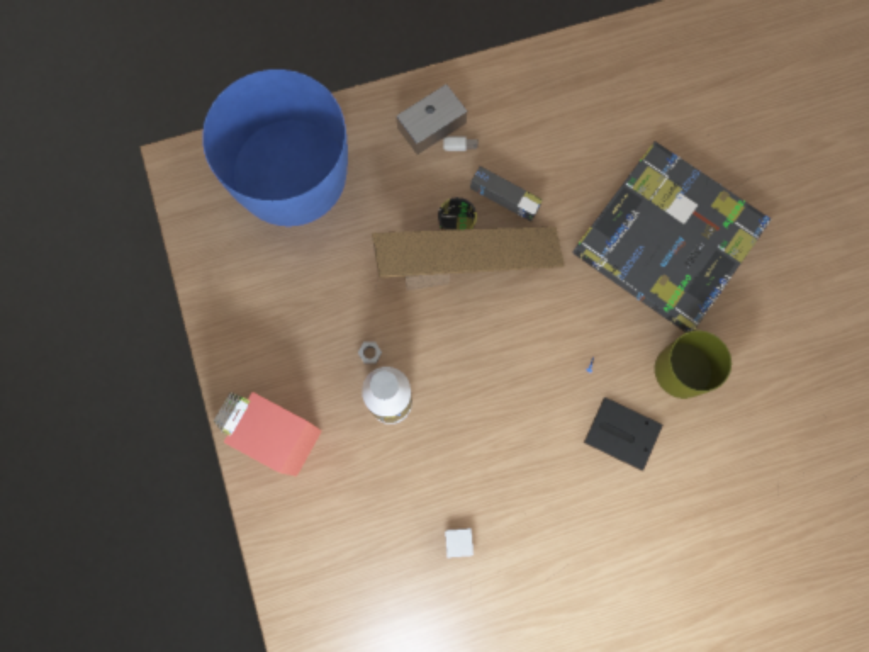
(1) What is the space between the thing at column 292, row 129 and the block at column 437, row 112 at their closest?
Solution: 0.076 meters.
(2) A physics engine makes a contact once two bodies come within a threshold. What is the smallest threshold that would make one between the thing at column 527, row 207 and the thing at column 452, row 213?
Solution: 0.025 meters.
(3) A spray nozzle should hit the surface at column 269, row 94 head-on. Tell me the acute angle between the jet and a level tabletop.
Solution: 5 degrees.
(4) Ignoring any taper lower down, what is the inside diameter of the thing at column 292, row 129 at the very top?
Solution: 0.167 meters.
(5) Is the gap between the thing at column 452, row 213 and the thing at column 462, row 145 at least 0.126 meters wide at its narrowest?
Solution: No.
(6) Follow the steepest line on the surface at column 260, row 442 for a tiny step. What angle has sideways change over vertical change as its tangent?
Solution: 90 degrees.
